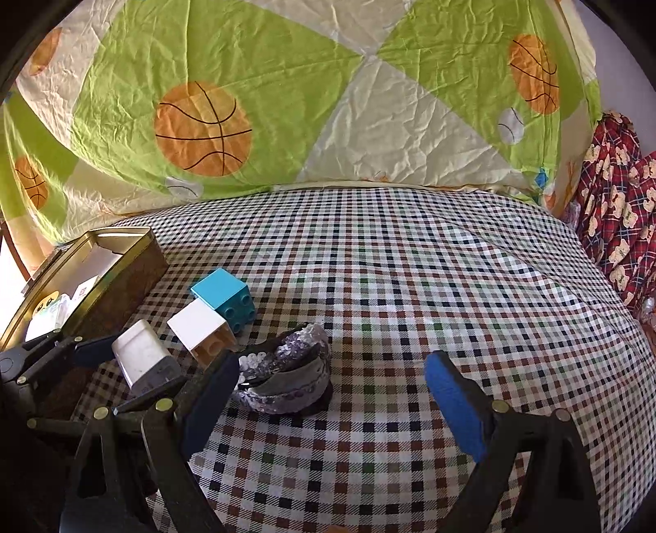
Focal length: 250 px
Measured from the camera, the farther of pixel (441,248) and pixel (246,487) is pixel (441,248).
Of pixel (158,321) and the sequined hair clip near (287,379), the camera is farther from pixel (158,321).
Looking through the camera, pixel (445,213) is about 305 millimetres away.
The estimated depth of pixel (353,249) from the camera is 254 millimetres.
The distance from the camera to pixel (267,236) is 280 millimetres.
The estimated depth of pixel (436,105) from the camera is 271 millimetres.
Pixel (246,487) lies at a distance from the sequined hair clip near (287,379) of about 70 millimetres.
